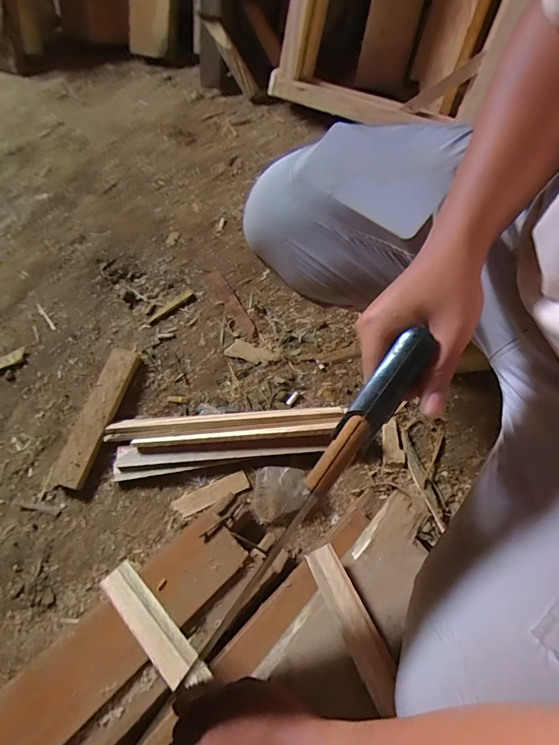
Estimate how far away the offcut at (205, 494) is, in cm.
65.6
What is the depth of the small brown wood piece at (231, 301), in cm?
80.7
